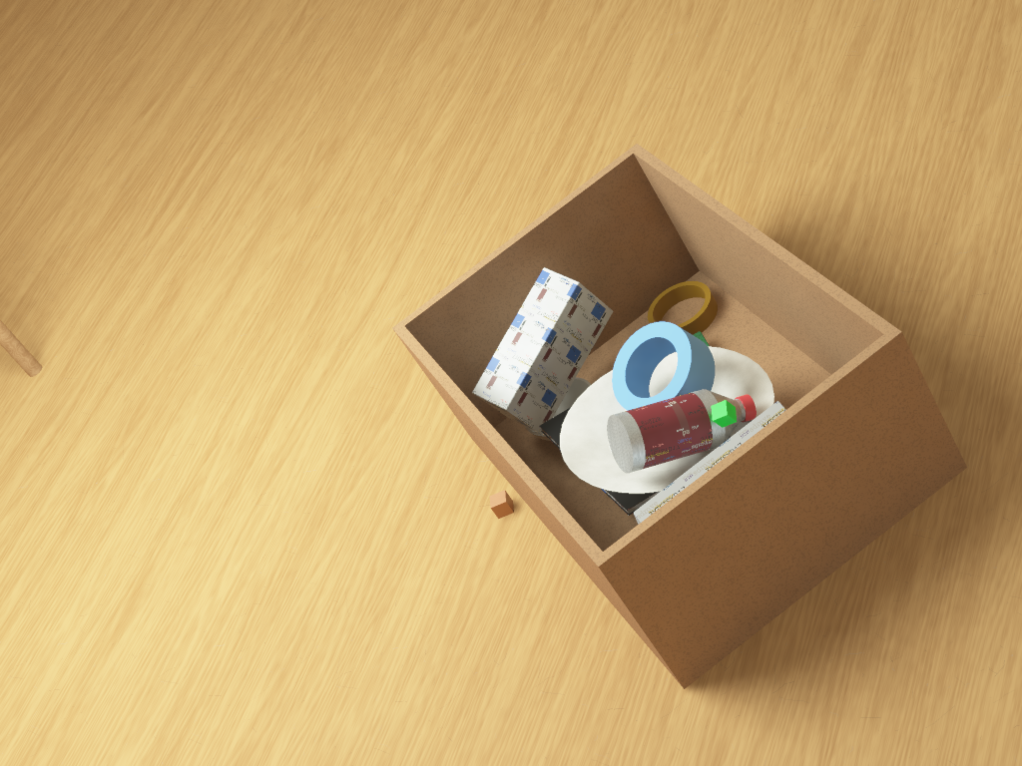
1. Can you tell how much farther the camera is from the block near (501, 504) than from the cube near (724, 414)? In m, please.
0.31
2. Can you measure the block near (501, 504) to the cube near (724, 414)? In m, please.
0.41
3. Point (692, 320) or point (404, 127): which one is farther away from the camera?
point (404, 127)
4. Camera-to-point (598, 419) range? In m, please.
2.21
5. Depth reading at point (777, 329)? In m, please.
2.33
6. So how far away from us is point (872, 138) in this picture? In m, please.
2.54
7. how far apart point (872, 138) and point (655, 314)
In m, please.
0.40
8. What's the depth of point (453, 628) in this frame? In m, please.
2.25
